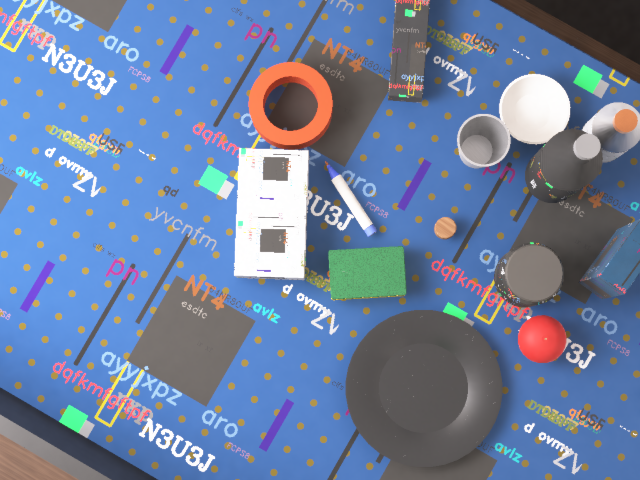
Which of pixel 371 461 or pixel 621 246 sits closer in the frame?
pixel 621 246

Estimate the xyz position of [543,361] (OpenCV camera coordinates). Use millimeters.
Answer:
(303, 165, 2057)

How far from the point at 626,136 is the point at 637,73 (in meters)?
0.961

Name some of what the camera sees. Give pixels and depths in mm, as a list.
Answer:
- marker [351, 201]: 2104 mm
- jar [529, 275]: 1988 mm

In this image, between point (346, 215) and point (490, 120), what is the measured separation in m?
0.243

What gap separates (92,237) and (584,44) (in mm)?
1195

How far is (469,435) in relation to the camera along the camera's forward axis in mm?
2081

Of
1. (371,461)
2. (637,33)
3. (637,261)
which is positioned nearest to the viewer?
(637,261)

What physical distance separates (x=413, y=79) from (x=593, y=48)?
911mm

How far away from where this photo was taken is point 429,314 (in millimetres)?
2092

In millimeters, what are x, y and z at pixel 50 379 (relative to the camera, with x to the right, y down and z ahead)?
(-373, 193, 2104)

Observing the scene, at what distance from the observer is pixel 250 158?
6.763 feet

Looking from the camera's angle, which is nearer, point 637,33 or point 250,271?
point 250,271

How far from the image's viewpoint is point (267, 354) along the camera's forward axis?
82.84 inches

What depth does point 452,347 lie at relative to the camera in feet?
6.876

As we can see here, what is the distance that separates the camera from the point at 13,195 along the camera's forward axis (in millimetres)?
2125

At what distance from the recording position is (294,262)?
6.725ft

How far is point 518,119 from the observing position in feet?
6.963
